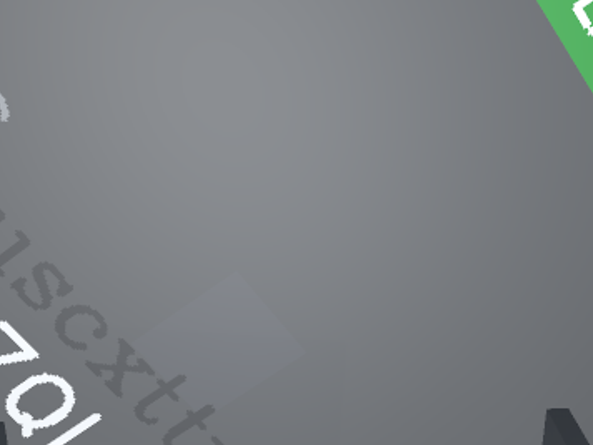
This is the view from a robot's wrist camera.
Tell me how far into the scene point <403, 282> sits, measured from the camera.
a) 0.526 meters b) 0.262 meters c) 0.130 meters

c

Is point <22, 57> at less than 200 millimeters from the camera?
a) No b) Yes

b

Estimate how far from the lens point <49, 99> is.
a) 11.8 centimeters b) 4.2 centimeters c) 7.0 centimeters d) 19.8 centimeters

a

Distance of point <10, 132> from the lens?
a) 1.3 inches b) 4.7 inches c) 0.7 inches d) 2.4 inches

b

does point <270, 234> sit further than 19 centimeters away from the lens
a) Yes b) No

b

